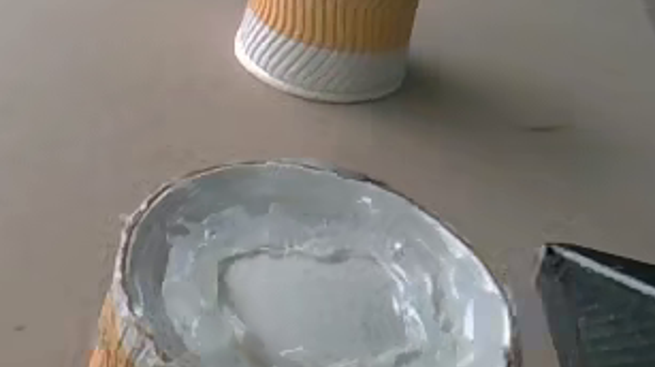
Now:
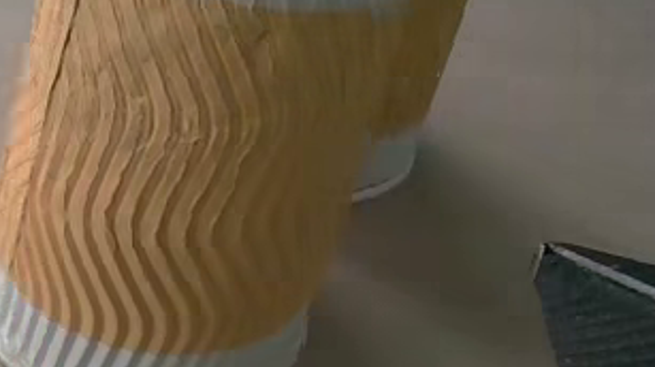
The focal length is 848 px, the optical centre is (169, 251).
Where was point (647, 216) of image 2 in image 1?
out of view
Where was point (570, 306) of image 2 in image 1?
on the gripper
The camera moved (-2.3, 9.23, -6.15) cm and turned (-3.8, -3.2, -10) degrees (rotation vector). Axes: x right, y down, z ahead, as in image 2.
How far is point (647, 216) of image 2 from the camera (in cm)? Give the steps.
Same point in image 1: out of view, so can't triangulate
Depth ≈ 23.4 cm
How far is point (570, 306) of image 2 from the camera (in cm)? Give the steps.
Same point in image 1: it moves with the camera, so can't triangulate
Depth ≈ 9.2 cm
